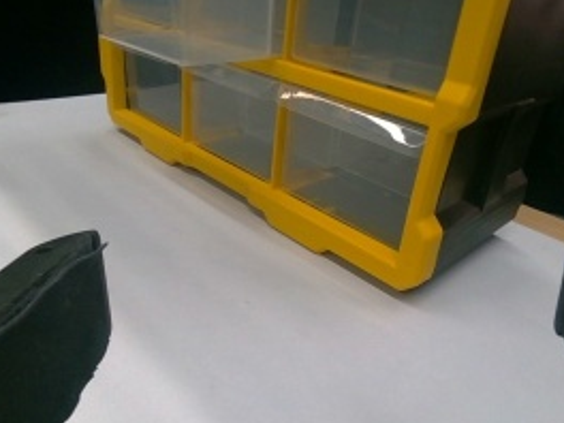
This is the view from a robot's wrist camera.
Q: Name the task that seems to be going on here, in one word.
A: Organising
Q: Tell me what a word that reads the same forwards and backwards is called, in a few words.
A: It's called a palindrome.
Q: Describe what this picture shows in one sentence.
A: A yellow-framed organiser with clear plastic drawers stands on a white surface, with dark gripper fingers visible at the left and right edges.
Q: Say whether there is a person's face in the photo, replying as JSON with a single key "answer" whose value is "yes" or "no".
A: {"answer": "no"}
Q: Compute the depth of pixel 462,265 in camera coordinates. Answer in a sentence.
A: It's 327mm away.
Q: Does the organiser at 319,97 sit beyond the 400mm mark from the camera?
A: no
